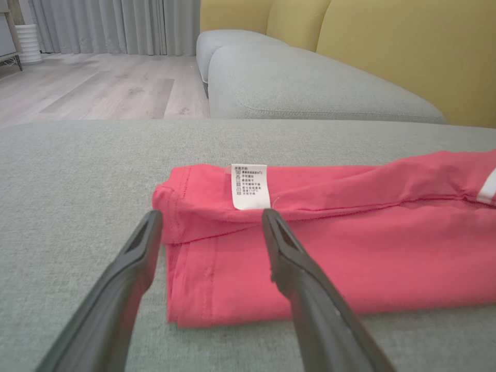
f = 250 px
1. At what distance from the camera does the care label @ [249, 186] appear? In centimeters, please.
It's 18.1cm away.
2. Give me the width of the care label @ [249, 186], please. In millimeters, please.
About 26mm.
